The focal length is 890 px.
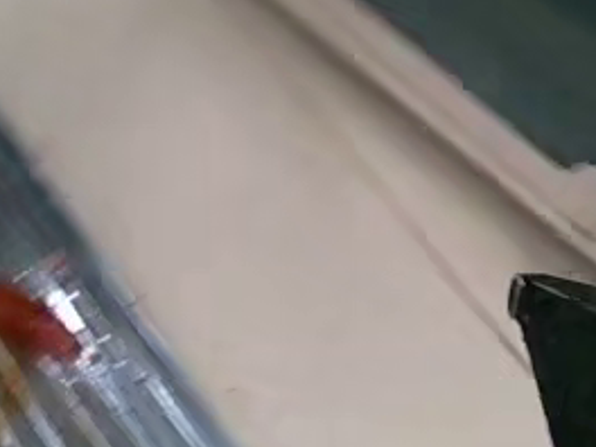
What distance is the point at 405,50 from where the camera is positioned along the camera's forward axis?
0.360m

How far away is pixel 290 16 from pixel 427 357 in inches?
7.02

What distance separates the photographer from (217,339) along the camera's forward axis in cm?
31.5

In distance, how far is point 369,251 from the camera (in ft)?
1.159

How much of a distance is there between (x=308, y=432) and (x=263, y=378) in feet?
0.080

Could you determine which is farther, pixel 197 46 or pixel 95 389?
pixel 197 46

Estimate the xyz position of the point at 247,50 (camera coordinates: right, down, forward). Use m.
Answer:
(-0.024, -0.078, 0.404)

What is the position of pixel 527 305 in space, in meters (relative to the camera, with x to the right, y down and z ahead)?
(0.026, 0.009, 0.106)

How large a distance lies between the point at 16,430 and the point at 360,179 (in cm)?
17.1

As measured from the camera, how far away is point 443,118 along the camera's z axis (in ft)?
1.194

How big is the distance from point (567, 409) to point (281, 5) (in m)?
0.327

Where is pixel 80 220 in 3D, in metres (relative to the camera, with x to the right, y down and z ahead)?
(-0.083, -0.001, 0.334)

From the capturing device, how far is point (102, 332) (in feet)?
1.011

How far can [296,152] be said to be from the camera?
1.231 ft

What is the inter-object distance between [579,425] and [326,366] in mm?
230

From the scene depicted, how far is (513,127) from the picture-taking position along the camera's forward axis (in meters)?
0.341

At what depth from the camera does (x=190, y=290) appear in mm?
325

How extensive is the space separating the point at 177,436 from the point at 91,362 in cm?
4.0

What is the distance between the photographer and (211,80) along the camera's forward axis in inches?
15.38
